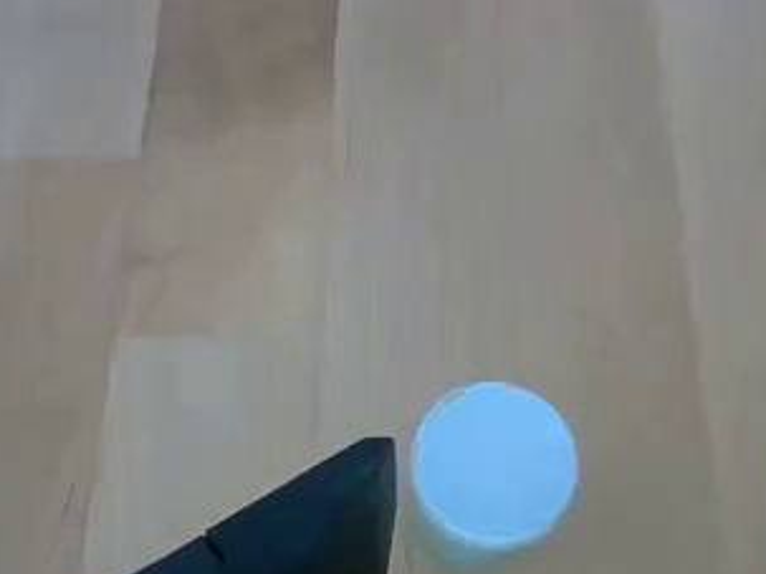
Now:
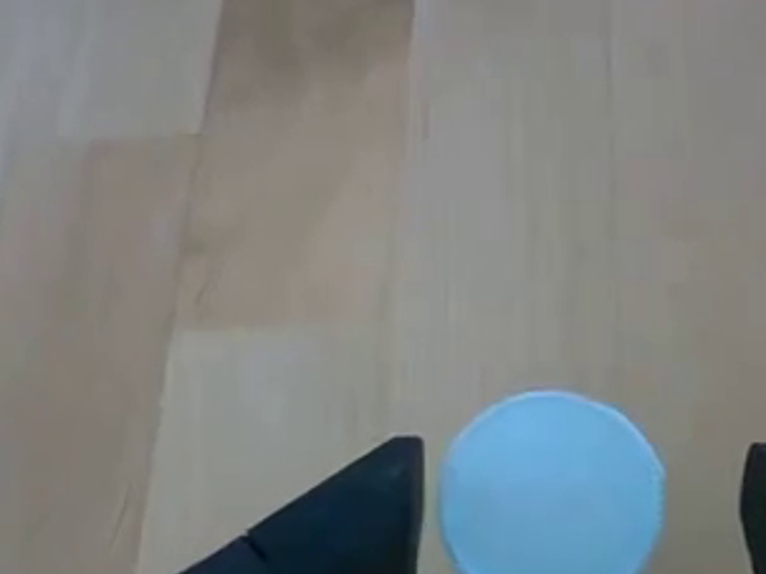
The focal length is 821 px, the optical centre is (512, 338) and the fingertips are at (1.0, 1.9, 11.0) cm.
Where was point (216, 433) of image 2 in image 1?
[160, 431]
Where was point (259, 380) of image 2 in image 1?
[201, 382]
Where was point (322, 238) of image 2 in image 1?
[258, 257]
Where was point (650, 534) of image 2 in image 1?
[560, 510]
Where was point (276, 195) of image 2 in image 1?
[215, 217]
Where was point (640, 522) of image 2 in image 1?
[556, 498]
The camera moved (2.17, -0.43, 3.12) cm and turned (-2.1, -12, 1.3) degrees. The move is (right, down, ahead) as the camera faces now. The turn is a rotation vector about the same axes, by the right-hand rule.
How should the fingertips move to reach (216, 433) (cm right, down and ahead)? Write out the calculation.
In image 1: (160, 431)
Lens distortion: small
Without the rotation = (160, 431) rotated by (2.1, 12, -1.3) degrees = (352, 401)
Shift in x = 352 - 216 = 136 px
Pixels from centre = 352 - 512 = -160 px
Depth = (focal length · move right - pixels from centre · move ahead) / shift = (821 · 2.17 - (-160) · 3.12) / 136 = (1781.57 - (-499.2)) / 136 = 2280.77 / 136 = 16.8 cm
Right of the camera = (x - centre x) · depth / focal length = (216 - 512) · 16.8 / 821 = -6.1 cm
Down from the camera = (y - centre y) · depth / focal length = (433 - 338) · 16.8 / 821 = 1.9 cm
From the fingertips = (right, down, depth) - fingertips = (-6.1, 1.9, 16.8) - (1.0, 1.9, 11.0) = (-7.1, 0.0, 5.8) cm
If I closed now, would that point be between the fingertips? no
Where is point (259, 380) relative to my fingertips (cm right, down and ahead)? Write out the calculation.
In image 1: (201, 382)
Lens distortion: small
Without the rotation = (201, 382) rotated by (2.1, 12, -1.3) degrees = (387, 355)
Shift in x = 387 - 259 = 128 px
Pixels from centre = 387 - 512 = -125 px
Depth = (focal length · move right - pixels from centre · move ahead) / shift = (821 · 2.17 - (-125) · 3.12) / 128 = (1781.57 - (-390)) / 128 = 2171.57 / 128 = 17.0 cm
Right of the camera = (x - centre x) · depth / focal length = (259 - 512) · 17.0 / 821 = -5.2 cm
Down from the camera = (y - centre y) · depth / focal length = (380 - 338) · 17.0 / 821 = 0.9 cm
From the fingertips = (right, down, depth) - fingertips = (-5.2, 0.9, 17.0) - (1.0, 1.9, 11.0) = (-6.2, -1.0, 6.0) cm
If I closed now, would that point be between the fingertips? no
